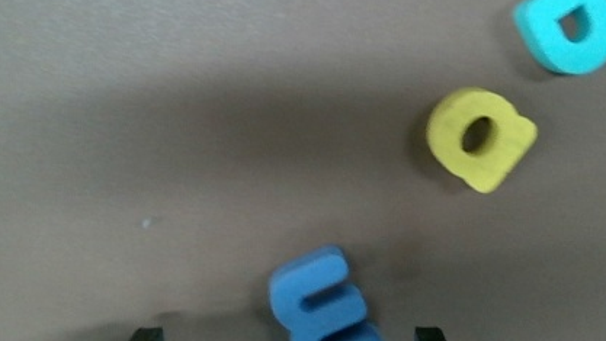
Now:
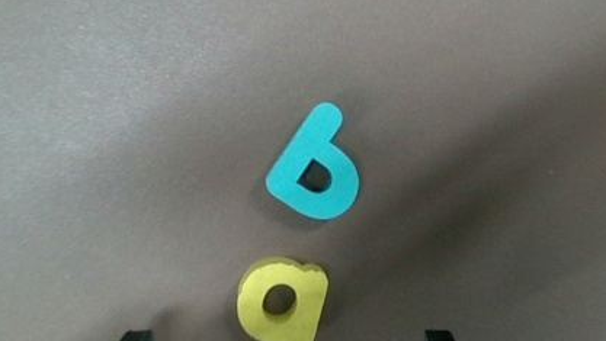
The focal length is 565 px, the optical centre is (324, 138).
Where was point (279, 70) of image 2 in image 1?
out of view
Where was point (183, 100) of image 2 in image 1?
out of view
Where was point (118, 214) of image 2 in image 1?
out of view
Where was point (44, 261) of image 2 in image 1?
out of view
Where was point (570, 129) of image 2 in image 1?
out of view
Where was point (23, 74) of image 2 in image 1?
out of view
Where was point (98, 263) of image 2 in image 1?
[318, 15]
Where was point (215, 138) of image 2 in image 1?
out of view
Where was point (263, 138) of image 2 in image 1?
out of view
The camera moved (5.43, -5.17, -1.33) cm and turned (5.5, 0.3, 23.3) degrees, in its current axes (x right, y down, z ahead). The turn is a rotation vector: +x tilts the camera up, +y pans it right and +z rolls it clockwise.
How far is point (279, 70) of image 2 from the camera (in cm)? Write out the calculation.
Same point in image 1: out of view, so can't triangulate
Depth ≈ 17.0 cm
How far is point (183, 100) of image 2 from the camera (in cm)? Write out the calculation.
Same point in image 1: out of view, so can't triangulate
Depth ≈ 16.6 cm
